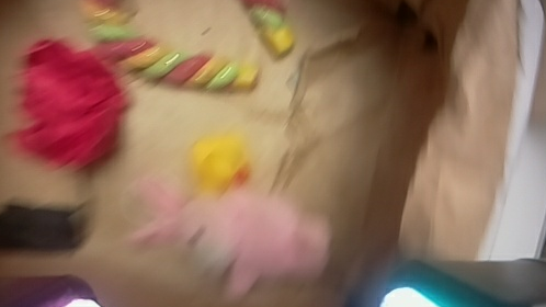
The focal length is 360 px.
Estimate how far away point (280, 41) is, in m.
0.186
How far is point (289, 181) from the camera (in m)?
0.201
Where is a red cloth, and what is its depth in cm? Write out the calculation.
Position in the image: (74, 104)
Opposite edges: (52, 162), (87, 50)
Size in the image = √((87 - 52)² + (162 - 50)²) = 117 px
Physical size ≈ 5.1 cm
Depth = focal length × physical size / size in the image = 360 × 5.1 / 117 = 15.7 cm
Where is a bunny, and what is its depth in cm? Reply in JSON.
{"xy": [247, 231], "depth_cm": 17.2}
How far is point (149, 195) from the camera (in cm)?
19.7
